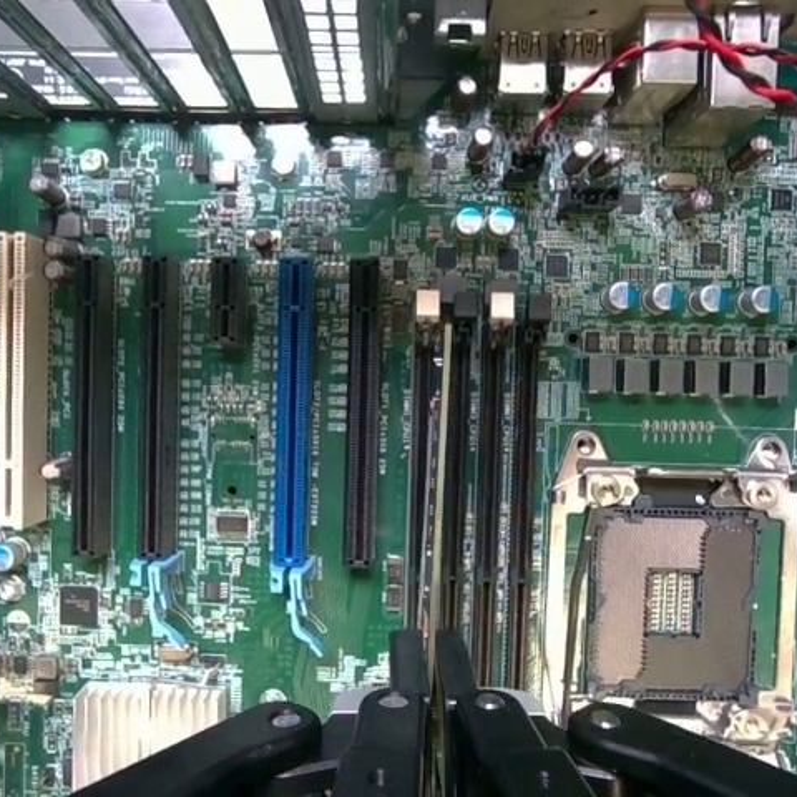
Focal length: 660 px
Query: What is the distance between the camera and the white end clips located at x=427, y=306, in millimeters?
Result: 180 mm
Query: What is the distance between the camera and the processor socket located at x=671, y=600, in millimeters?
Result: 198 mm
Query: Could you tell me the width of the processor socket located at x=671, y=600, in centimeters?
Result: 4.9 cm
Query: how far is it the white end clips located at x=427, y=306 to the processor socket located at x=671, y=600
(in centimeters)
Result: 11.7 cm
